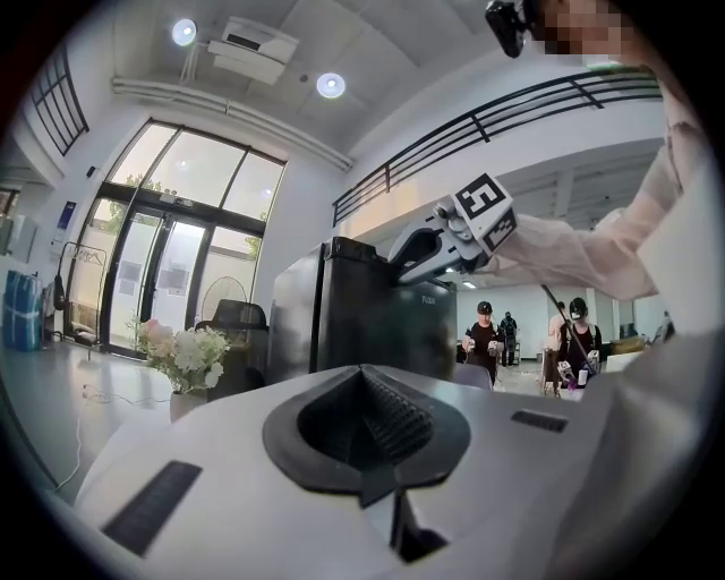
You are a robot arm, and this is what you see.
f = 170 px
Is the point at (479, 206) less than 0.4 m away from where the picture was taken? (yes/no)
Yes
The point at (308, 165) and the point at (506, 308): distance in meters?
About 7.12 m
Tell me the distance between the point at (479, 206) and the point at (290, 245). I need it in meters.
About 3.43 m
Give the depth of the point at (378, 182) relative to the camera. I need it in meters.
About 2.78 m
Work out how far the point at (290, 245) is from the camera's viewpoint. I need it in meters.
About 3.17 m
distance from camera to the point at (506, 308) in meters?
About 4.56 m
Camera-to-point at (317, 215) range in meters?
About 3.60 m
From where the camera stands, is the point at (308, 165) or the point at (382, 150) closer?
The point at (382, 150)
